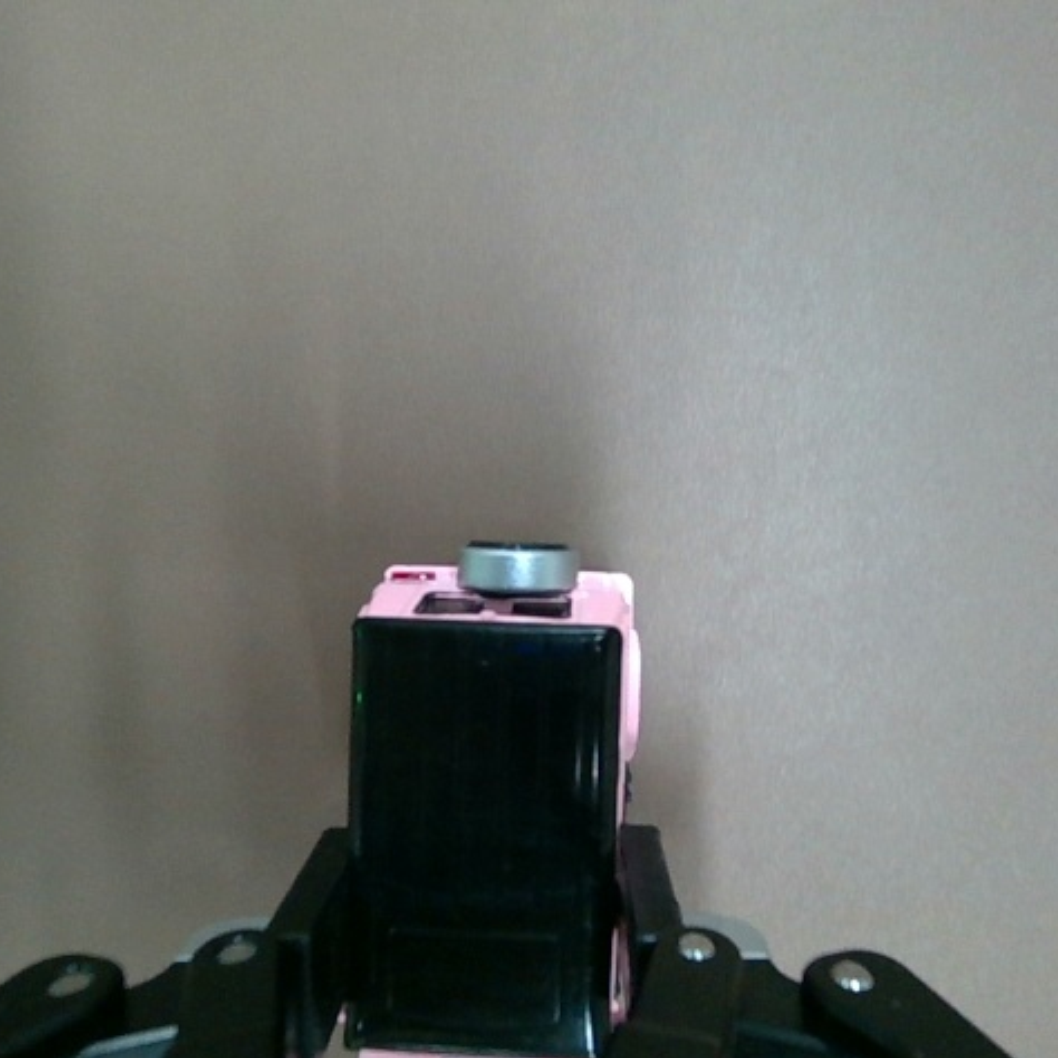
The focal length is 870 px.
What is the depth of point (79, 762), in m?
0.188
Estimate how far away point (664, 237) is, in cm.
17.8
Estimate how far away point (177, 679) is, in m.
0.186
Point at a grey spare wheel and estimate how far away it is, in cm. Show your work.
Pixel: (518, 565)
Edge pixels: (460, 570), (576, 570)
Apparent span = 576 - 460 = 116 px
Real span ≈ 2.0 cm
Depth = focal length × real span / apparent span = 870 × 2.0 / 116 = 15.0 cm
